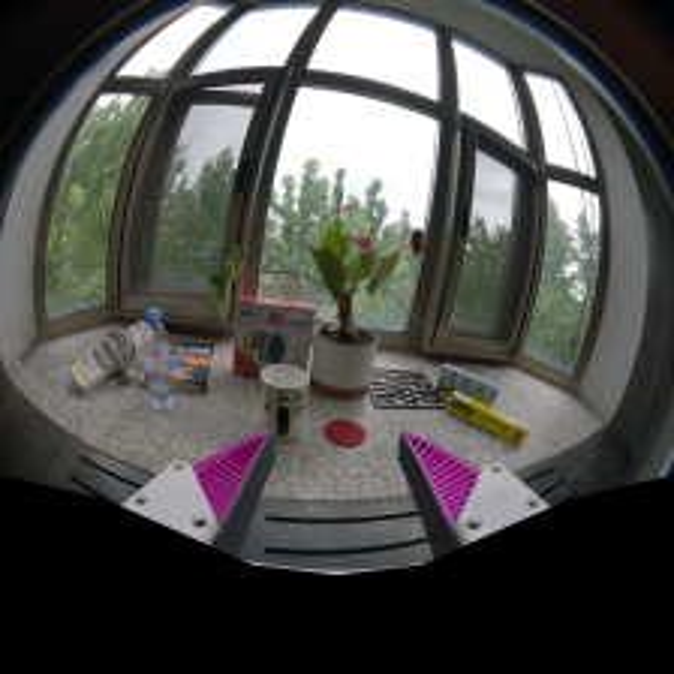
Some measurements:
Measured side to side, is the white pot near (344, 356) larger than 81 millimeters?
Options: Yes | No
Yes
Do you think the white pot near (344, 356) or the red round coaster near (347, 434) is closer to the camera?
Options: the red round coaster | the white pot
the red round coaster
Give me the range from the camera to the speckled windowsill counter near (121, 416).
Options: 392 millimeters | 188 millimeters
392 millimeters
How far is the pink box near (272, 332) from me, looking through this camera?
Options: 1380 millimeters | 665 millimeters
665 millimeters
